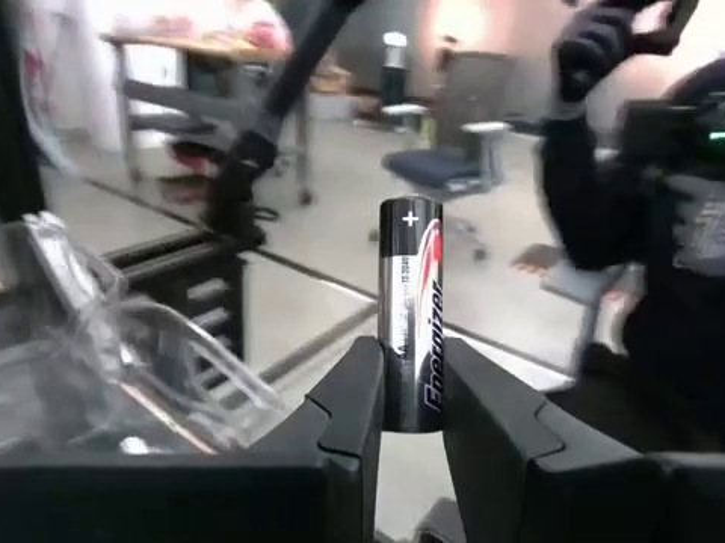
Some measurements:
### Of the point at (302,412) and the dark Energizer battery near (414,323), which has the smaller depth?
point at (302,412)

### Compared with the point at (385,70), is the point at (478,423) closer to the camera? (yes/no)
Yes.

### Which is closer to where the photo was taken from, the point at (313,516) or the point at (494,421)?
point at (313,516)

